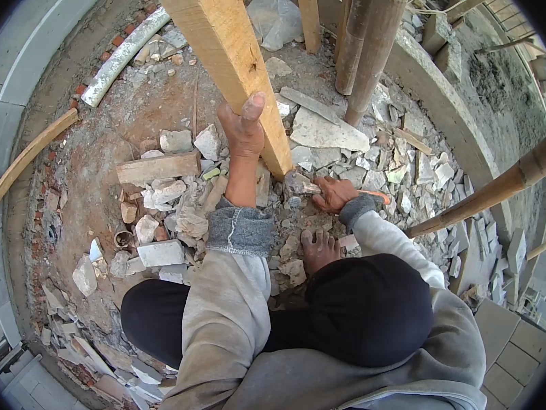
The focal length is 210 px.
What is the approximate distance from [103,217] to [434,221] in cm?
102.7

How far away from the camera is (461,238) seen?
0.65 m

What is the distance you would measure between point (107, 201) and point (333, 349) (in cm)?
80.9

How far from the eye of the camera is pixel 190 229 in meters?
0.57

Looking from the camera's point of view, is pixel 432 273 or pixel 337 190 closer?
pixel 432 273

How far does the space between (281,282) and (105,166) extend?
2.412 ft

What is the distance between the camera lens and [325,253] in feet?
1.80

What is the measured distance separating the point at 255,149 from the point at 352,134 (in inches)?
16.51

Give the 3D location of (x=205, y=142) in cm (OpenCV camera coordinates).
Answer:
(-19.2, -18.2, 56.4)

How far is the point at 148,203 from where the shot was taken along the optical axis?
0.56 m

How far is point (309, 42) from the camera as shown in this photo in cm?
55.8

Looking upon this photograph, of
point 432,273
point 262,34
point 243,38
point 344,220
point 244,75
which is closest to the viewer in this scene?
point 243,38

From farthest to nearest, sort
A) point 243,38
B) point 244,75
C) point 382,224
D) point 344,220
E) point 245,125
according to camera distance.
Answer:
point 344,220 → point 382,224 → point 245,125 → point 244,75 → point 243,38

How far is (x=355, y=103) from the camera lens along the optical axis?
47.5 centimetres

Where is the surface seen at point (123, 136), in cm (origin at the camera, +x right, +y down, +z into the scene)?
(-52.1, -24.3, 56.9)

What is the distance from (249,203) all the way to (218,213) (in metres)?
0.05

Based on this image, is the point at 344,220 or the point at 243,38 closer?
the point at 243,38

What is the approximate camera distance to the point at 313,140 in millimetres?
581

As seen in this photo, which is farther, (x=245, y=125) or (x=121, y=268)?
(x=121, y=268)

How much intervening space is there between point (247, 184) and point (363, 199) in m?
0.29

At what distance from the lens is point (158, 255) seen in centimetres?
57.9

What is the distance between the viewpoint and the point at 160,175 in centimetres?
53.3

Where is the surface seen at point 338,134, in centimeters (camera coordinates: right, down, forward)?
(19.7, -21.2, 58.6)
